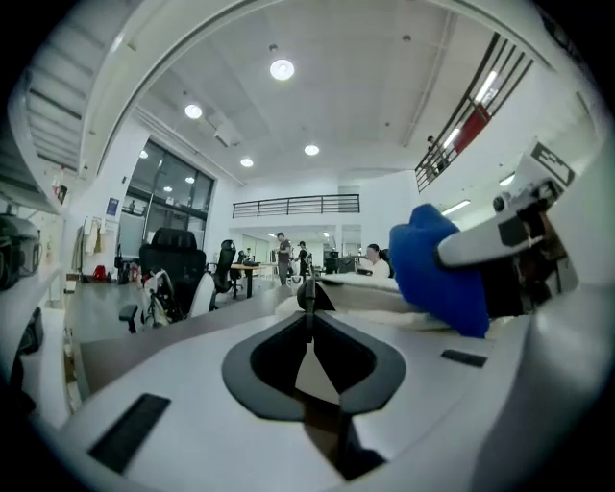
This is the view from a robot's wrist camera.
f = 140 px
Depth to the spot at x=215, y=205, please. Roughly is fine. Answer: 224in
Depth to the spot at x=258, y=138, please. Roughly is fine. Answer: 199in
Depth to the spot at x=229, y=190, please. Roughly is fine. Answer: 252in
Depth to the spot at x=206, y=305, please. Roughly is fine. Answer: 26in
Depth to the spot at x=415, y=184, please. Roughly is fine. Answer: 57in
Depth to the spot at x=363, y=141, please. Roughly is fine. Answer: 206in
